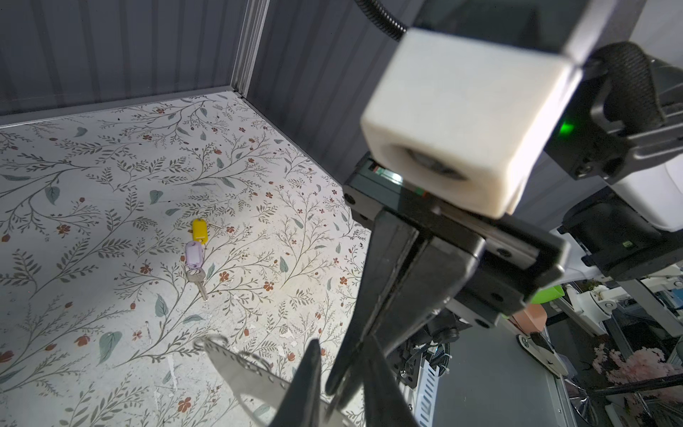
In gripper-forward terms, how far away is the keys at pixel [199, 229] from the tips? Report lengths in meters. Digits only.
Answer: 0.303
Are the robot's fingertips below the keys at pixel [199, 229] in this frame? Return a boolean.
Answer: true
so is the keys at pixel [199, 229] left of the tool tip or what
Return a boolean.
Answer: true
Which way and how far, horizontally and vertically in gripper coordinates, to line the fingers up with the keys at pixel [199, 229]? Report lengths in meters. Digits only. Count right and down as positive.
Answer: -0.251, 0.127
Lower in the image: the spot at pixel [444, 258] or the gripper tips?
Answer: the gripper tips
